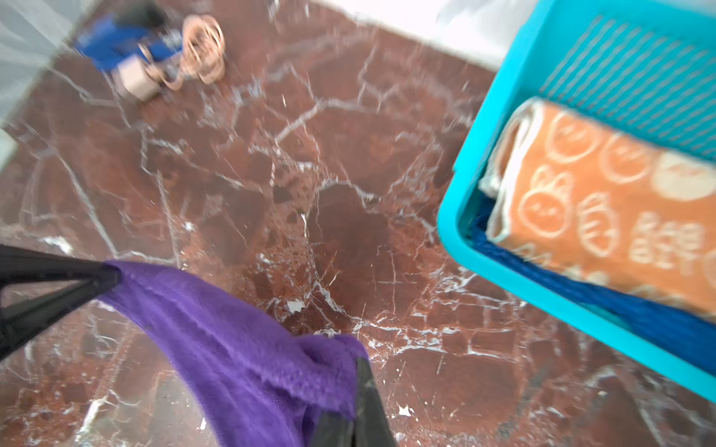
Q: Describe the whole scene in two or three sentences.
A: Black gripper fingers hold a purple cloth above a reddish-brown marbled surface with pale veins. On the right is a teal basket holding a folded orange cloth with white cartoon designs and a dark blue cloth. A coiled light-coloured cord and a blue item lie blurred in the upper left.
Q: In the actual world, the blue towel near (620, 309) is how far from the orange towel near (604, 201) in millimeters?
A: 100 millimeters
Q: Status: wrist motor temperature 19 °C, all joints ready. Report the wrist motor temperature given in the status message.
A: 19 °C
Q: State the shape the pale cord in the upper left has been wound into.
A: The cord is wound into a looped coil.
Q: Point (362, 371) or the blue towel near (620, 309): which one is nearer the camera?
A: point (362, 371)
Q: between point (163, 101) and point (483, 170) which is further from camera
A: point (163, 101)
Q: Which is nearer to the camera, would you say: the teal basket near (500, 101) or the orange towel near (604, 201)?
A: the teal basket
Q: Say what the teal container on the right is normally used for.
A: It is normally used for holding and storing items.
